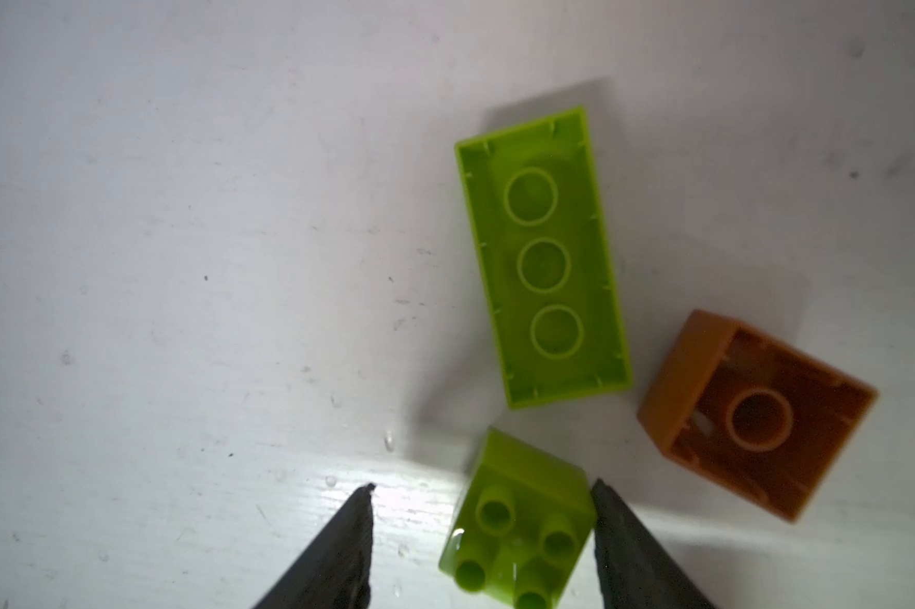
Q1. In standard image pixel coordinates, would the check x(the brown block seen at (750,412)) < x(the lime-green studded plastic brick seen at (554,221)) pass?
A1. no

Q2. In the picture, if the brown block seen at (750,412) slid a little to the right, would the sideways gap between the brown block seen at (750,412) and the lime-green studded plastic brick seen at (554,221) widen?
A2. yes

